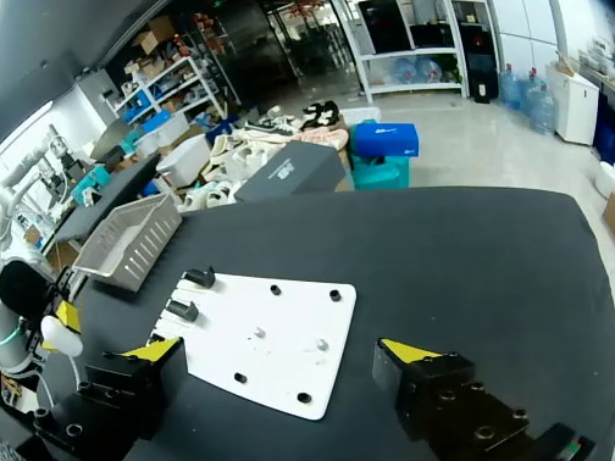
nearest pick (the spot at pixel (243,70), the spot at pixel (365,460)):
spot at pixel (365,460)
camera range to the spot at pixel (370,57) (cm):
235
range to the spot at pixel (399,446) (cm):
16
